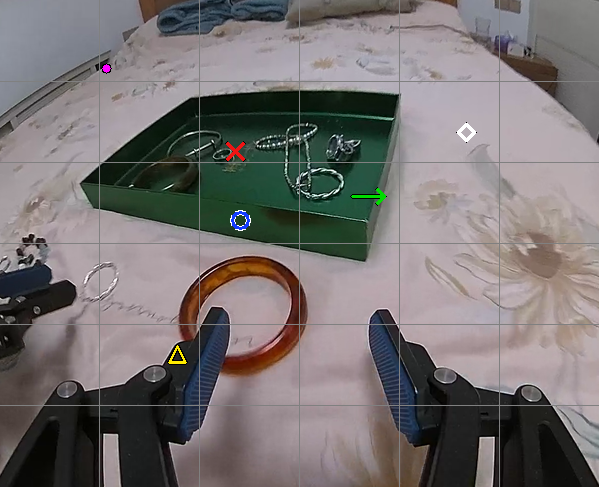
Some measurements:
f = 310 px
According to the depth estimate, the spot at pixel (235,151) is 32 cm from the camera.
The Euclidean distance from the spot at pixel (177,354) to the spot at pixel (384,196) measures 19 cm.
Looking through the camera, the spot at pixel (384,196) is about 23 cm away.
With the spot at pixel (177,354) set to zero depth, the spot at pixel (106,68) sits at 107 cm.
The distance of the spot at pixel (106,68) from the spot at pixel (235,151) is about 145 cm.
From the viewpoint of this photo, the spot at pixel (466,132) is 29 cm away.
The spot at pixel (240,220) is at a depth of 21 cm.
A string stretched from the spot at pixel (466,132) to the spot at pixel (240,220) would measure 26 cm.
